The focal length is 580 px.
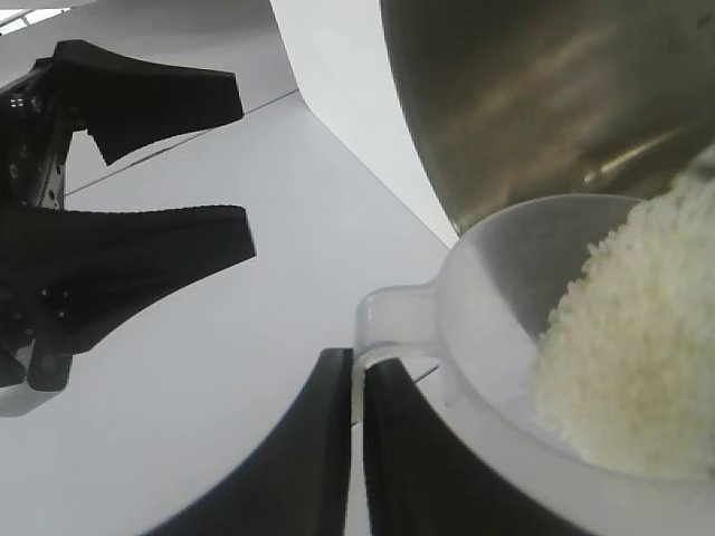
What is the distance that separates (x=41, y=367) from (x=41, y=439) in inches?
11.21

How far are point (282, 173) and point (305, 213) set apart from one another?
0.082 meters

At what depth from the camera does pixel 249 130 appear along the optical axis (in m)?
0.740

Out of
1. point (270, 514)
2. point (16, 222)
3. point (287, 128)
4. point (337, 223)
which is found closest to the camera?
point (270, 514)

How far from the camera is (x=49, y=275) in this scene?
0.571 feet

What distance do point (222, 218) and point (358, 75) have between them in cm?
36.9

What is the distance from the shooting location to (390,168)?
1.886ft

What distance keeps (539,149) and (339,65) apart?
37.4 cm

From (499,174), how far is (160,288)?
130 mm

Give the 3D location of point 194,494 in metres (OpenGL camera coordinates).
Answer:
(-0.119, -0.169, -0.408)

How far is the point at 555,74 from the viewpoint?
208mm

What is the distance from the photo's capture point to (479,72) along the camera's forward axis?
0.203m

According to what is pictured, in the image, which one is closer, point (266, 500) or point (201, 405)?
point (266, 500)

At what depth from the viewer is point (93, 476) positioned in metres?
0.437

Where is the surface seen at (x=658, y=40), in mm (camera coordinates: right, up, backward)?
(97, 70, -192)

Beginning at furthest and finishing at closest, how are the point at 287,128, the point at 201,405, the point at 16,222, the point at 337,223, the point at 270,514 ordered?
the point at 287,128, the point at 337,223, the point at 201,405, the point at 16,222, the point at 270,514

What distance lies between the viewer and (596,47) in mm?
201

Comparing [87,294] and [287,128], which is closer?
[87,294]

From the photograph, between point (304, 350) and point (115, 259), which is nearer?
point (115, 259)

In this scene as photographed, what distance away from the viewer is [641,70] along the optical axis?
0.654ft

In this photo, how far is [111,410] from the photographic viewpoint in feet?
1.549

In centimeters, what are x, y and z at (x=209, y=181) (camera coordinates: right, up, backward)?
(-18.1, 8.4, -67.6)

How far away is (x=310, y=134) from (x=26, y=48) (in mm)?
527
